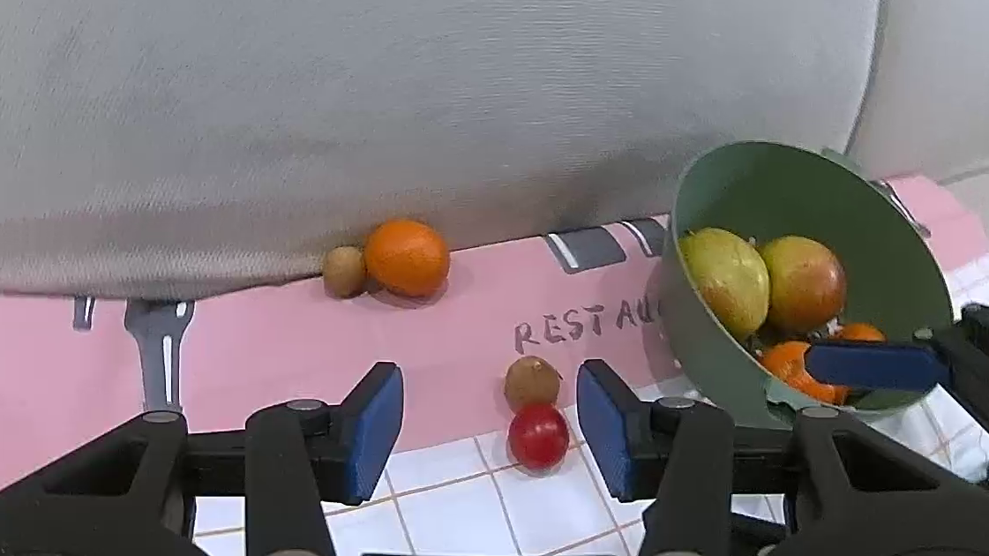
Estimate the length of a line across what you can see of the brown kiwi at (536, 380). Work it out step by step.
Physical size ≈ 2.6 cm
Edges: (504, 388), (560, 375)
Size in pixels = √((560 − 504)² + (388 − 375)²) = 57 px
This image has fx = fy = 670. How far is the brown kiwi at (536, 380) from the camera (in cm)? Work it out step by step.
Distance = focal length × physical size / size in pixels = 670 × 2.6 / 57 = 30.6 cm
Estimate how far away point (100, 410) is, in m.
0.268
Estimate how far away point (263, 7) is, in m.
0.270
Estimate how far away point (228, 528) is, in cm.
22.3
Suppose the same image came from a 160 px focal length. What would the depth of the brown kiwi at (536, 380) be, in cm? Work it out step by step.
Distance = focal length × physical size / size in pixels = 160 × 2.6 / 57 = 7.3 cm
